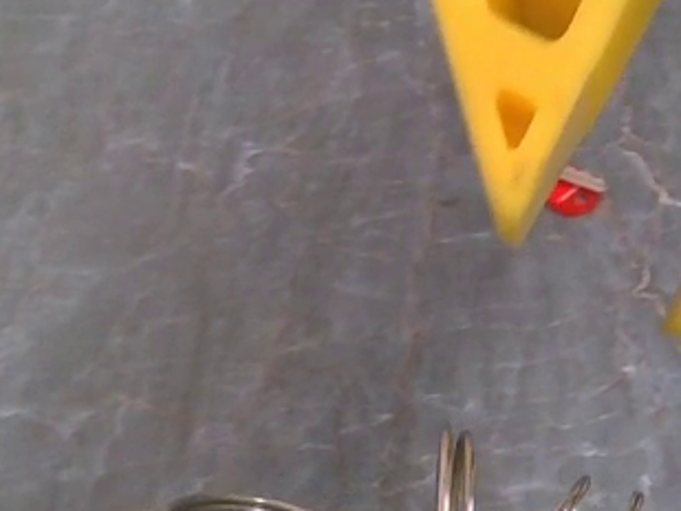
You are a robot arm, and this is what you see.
The depth of the surface at 349,14 is 47 cm.
The actual distance between the surface at 503,313 and the surface at 474,439 is close to 5 cm.
In camera coordinates, the surface at 474,439 has a depth of 30 cm.
In this photo, of the surface at 34,197 and the surface at 413,441, the more distant one is the surface at 34,197.
The surface at 276,492 lies at roughly 31 cm from the camera.
Relative to the camera, the surface at 503,313 is deeper than the surface at 501,128 by 23 cm.
